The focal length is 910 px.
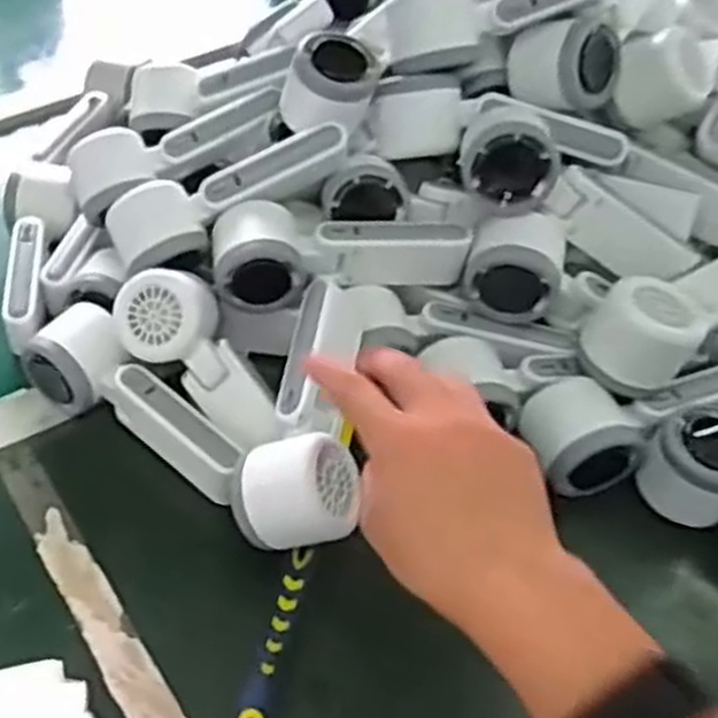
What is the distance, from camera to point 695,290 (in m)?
0.621

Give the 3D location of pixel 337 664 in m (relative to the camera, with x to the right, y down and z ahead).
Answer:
(-0.014, 0.164, 0.496)

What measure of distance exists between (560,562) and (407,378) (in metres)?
0.116

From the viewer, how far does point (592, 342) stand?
592 mm

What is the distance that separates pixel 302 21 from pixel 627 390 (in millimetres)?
340

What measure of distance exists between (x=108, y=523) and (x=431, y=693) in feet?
0.688

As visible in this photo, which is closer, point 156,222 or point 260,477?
point 260,477

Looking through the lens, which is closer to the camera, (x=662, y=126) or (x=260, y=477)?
(x=260, y=477)

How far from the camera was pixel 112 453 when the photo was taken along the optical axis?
56.3cm

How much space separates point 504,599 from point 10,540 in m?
0.291

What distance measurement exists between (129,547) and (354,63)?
1.142 feet

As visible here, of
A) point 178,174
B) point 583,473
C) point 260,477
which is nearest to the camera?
point 260,477

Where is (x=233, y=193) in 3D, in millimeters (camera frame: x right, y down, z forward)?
(-83, -107, 585)

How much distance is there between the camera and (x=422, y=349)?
0.605 meters

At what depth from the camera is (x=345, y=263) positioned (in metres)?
0.609

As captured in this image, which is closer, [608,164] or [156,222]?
[156,222]

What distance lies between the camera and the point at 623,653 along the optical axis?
35.9cm

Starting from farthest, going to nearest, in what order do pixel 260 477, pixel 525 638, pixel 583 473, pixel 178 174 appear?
1. pixel 178 174
2. pixel 583 473
3. pixel 260 477
4. pixel 525 638

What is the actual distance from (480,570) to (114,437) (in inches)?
10.79

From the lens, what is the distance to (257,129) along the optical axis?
642 millimetres

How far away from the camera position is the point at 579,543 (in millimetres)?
617

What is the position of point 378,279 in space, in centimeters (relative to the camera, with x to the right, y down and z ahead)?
(1.0, -5.3, 61.6)

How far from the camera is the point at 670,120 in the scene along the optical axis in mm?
685
